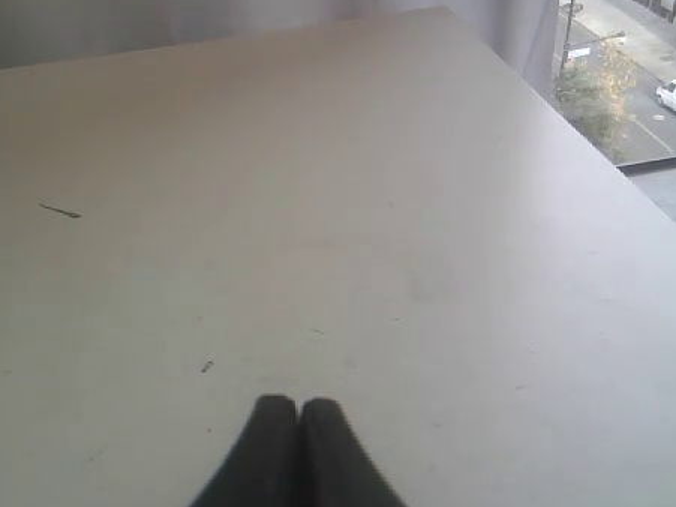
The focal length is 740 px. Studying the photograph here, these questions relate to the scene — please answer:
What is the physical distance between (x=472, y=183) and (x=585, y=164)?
0.231 feet

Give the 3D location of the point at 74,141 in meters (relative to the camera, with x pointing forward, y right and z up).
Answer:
(0.540, -0.196, 0.083)

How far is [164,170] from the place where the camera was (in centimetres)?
49.6

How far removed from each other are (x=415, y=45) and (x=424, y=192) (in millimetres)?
234

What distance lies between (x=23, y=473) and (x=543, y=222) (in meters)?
0.289

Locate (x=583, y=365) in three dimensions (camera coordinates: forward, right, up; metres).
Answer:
(0.328, 0.106, -0.048)

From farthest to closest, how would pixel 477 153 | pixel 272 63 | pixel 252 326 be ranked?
1. pixel 272 63
2. pixel 477 153
3. pixel 252 326

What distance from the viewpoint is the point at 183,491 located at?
0.941 feet

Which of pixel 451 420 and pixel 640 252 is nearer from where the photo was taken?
pixel 451 420

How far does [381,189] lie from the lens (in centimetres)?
45.5

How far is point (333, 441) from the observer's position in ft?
0.330

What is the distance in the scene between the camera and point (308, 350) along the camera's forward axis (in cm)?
34.6

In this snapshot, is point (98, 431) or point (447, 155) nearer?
point (98, 431)

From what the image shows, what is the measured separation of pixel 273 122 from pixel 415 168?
0.415ft

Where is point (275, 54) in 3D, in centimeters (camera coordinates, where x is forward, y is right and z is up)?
(64.6, -5.5, 17.5)

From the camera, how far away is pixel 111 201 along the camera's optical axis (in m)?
0.466

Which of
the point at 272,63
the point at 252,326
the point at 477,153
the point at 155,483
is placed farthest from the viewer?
the point at 272,63

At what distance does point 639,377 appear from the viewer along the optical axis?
32.1cm

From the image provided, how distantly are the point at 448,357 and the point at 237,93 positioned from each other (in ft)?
1.093

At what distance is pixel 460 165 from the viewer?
471 mm

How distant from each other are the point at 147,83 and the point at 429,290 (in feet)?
1.174

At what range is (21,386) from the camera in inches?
13.32

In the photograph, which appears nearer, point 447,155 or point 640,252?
point 640,252
